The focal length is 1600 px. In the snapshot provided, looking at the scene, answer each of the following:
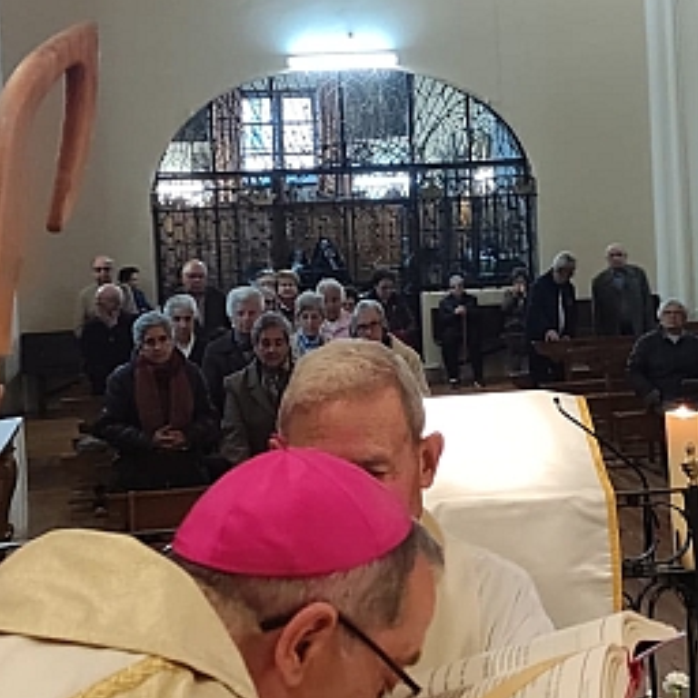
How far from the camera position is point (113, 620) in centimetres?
118

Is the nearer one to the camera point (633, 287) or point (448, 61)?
point (633, 287)

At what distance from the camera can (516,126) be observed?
56.3ft

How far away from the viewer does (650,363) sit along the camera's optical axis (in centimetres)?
926

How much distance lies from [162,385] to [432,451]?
5.09 meters

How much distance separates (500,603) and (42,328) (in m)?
14.4

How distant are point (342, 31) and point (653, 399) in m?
8.76

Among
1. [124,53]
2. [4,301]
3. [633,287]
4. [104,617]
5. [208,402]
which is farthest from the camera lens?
[124,53]

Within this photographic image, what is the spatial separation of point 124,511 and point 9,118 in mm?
4746

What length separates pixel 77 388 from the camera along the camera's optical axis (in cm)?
1615

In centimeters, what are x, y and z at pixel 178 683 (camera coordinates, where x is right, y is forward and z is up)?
(-12, 113, -23)

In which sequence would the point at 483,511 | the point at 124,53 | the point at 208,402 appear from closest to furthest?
the point at 483,511 < the point at 208,402 < the point at 124,53

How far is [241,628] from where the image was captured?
1405 millimetres

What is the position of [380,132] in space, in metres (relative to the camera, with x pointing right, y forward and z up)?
(0.34, 17.11, 2.33)

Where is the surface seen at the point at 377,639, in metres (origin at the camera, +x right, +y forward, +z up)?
(0.03, 1.41, -0.25)

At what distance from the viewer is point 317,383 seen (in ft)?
7.60

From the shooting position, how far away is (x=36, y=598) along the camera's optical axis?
1.21 metres

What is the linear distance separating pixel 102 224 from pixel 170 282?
0.92m

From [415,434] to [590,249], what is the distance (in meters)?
15.3

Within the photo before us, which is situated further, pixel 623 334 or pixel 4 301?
pixel 623 334

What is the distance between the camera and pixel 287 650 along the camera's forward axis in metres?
1.39

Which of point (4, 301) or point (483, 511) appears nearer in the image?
point (4, 301)

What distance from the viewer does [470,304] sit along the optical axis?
1509 centimetres
